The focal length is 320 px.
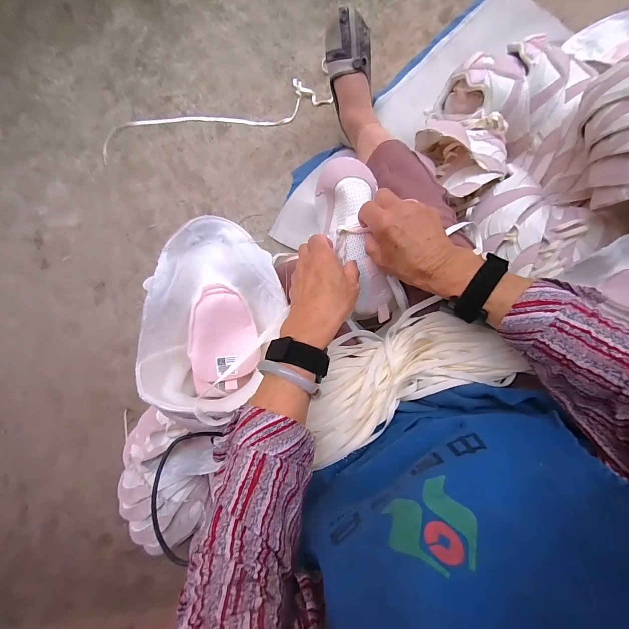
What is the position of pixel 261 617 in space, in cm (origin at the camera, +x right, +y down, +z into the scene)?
(-3.4, 19.1, 20.4)

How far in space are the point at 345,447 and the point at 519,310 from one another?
23.2 cm

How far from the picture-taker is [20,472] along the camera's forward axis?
911mm

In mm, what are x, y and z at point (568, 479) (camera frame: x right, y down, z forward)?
(181, 118, 231)

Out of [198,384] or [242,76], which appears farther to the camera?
[242,76]

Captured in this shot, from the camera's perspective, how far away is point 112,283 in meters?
0.860

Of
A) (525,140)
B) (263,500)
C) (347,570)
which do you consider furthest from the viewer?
(525,140)

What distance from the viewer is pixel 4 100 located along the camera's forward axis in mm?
938

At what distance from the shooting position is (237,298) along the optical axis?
398 mm

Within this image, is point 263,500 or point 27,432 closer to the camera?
point 263,500

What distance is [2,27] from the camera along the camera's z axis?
91.1 cm

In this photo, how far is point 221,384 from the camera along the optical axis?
0.429m

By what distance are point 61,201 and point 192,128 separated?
0.443 m

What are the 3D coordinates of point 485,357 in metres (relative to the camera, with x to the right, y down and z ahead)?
(0.191, 0.048, 0.362)

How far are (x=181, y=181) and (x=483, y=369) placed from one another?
82.4 centimetres

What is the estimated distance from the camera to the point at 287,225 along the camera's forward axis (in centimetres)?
78.0

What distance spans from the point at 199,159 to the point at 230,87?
0.195 m

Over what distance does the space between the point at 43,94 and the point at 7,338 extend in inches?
27.67

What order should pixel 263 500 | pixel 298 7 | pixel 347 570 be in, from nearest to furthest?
pixel 347 570, pixel 263 500, pixel 298 7

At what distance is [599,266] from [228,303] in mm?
550

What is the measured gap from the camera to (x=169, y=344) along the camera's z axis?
0.385 metres

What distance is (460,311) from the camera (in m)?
0.312

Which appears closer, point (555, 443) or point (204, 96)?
point (555, 443)
